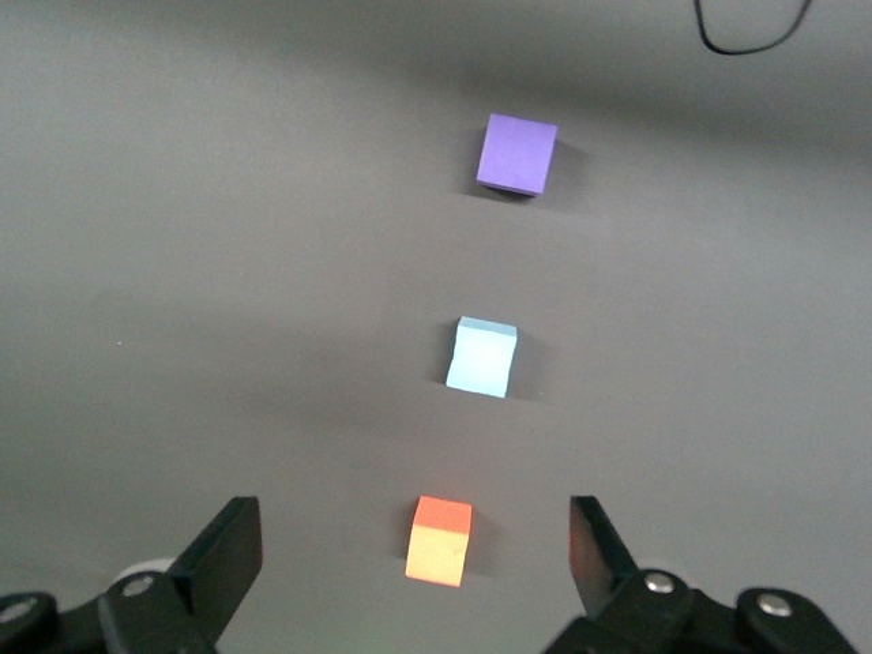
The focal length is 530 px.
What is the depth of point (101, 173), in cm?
57.8
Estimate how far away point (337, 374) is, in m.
0.594
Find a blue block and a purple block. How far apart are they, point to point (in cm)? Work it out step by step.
Blue block: at (485, 344), depth ≈ 51.6 cm
Purple block: at (519, 146), depth ≈ 47.7 cm
Gap across the image ≈ 18.2 cm
Depth gap = 51.6 - 47.7 = 3.9 cm
Straight-line distance = √(gap across the image² + depth gap²) = √(18.2² + 3.9²) = 18.6 cm
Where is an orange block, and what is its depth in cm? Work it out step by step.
Location: (440, 527)
Edges: (431, 581), (446, 500)
Size in the image = √((446 - 431)² + (581 - 500)²) = 82 px
Real size ≈ 8.5 cm
Depth = focal length × real size / size in the image = 530 × 8.5 / 82 = 54.9 cm
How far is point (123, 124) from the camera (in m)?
0.566
